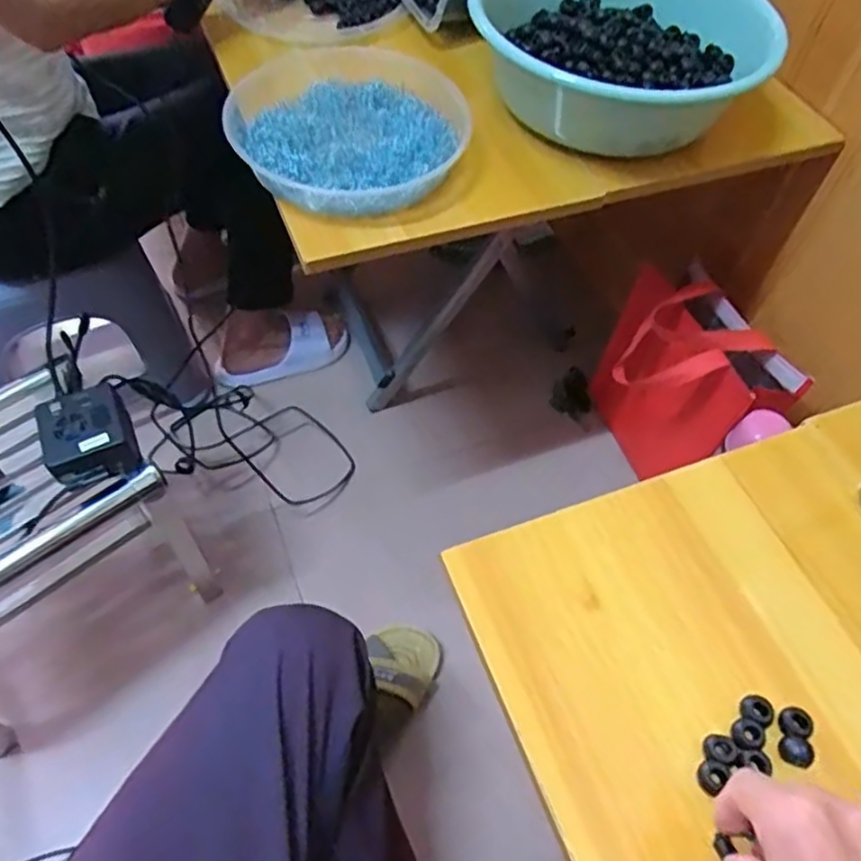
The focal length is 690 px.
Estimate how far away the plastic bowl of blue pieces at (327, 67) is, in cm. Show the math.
Opposite edges: (224, 131), (472, 131)
Physical size: about 23.8 cm
Size in pixels = 472 - 224 = 248 px
Depth = focal length * physical size / size in pixels = 690 * 23.8 / 248 = 66.2 cm
